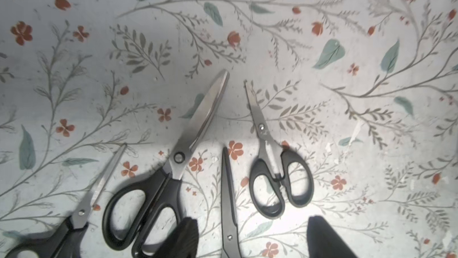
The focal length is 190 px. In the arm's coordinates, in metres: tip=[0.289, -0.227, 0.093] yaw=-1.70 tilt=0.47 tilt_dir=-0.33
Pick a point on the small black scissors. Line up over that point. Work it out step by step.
Small black scissors: pixel (230, 251)
Going straight down, the gripper lands at: (241, 175)
Gap right in the picture ≈ -0.010 m
Gap up in the picture ≈ -0.066 m
Picture right, in the arm's axes = (cos(yaw), sin(yaw)) = (cos(-1.70), sin(-1.70)) = (-0.129, -0.992)
Picture up, in the arm's axes = (-sin(yaw), cos(yaw)) = (0.992, -0.129)
Move = gap right · picture right + gap up · picture up = -0.010 · (-0.129, -0.992) + (-0.066) · (0.992, -0.129) = (-0.064, 0.018) m
Goal = tip + move = (0.289, -0.227) + (-0.064, 0.018) = (0.225, -0.209) m
Distance to move = √((-0.064)² + 0.018²) = 0.066 m
Lined up already (within 0.02 m)? 0.066 ≥ 0.02, so no
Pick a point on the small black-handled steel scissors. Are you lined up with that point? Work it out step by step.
Small black-handled steel scissors: pixel (56, 250)
Going straight down, the gripper lands at: (241, 175)
Gap right in the picture ≈ -0.154 m
Gap up in the picture ≈ -0.053 m
Picture right, in the arm's axes = (cos(yaw), sin(yaw)) = (cos(-1.70), sin(-1.70)) = (-0.129, -0.992)
Picture up, in the arm's axes = (-sin(yaw), cos(yaw)) = (0.992, -0.129)
Move = gap right · picture right + gap up · picture up = -0.154 · (-0.129, -0.992) + (-0.053) · (0.992, -0.129) = (-0.033, 0.160) m
Goal = tip + move = (0.289, -0.227) + (-0.033, 0.160) = (0.256, -0.067) m
Distance to move = √((-0.033)² + 0.160²) = 0.163 m
Lined up (within 0.02 m)? 0.163 ≥ 0.02, so no
